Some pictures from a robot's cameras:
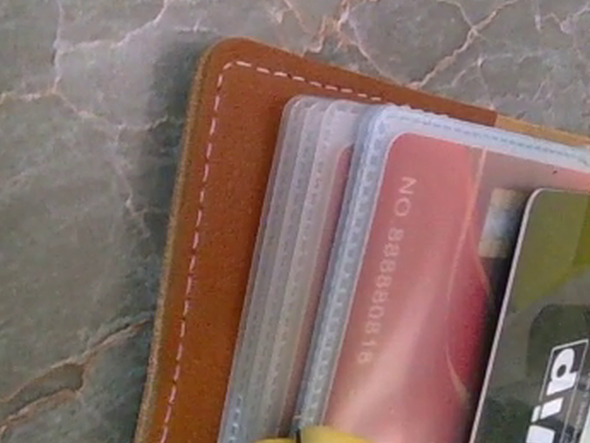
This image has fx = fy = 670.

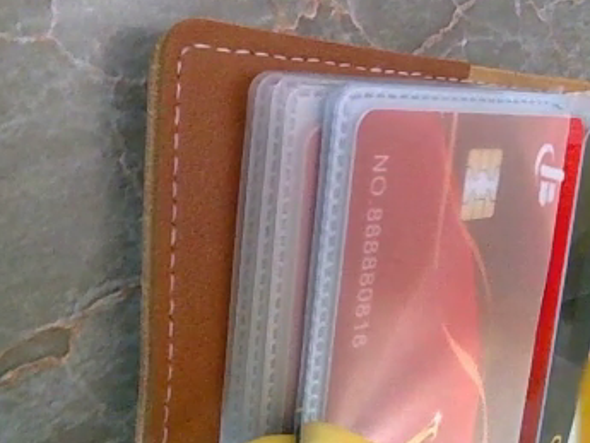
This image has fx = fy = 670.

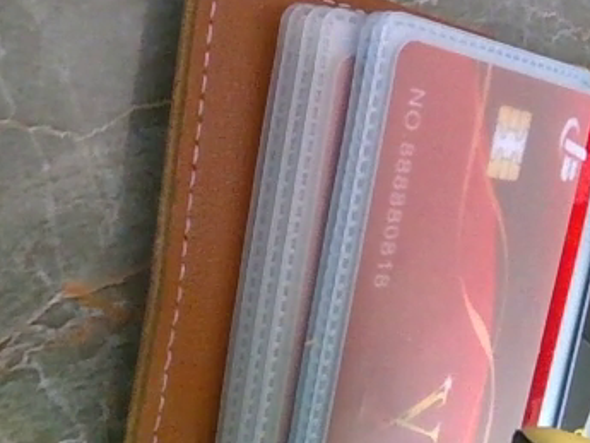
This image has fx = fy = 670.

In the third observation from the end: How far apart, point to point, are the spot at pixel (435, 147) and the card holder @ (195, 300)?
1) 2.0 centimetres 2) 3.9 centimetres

2) 3.9 centimetres

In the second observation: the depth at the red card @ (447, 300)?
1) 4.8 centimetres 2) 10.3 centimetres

2) 10.3 centimetres

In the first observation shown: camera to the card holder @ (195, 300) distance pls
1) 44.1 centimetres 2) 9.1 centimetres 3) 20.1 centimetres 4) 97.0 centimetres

2) 9.1 centimetres

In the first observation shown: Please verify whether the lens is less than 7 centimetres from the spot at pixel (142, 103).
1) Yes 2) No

2) No

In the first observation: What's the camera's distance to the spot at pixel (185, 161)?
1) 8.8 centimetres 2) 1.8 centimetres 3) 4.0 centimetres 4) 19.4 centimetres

1) 8.8 centimetres

